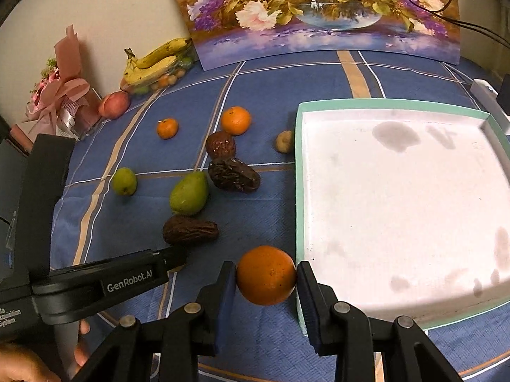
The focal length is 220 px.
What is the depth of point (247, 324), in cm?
16.3
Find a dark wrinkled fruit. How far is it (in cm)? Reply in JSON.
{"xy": [228, 174], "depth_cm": 20.5}
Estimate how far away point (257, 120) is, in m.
0.27
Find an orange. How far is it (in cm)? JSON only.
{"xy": [265, 279], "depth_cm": 10.6}
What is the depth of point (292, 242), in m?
0.19
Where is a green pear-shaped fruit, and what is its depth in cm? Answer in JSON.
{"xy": [189, 194], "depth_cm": 20.3}
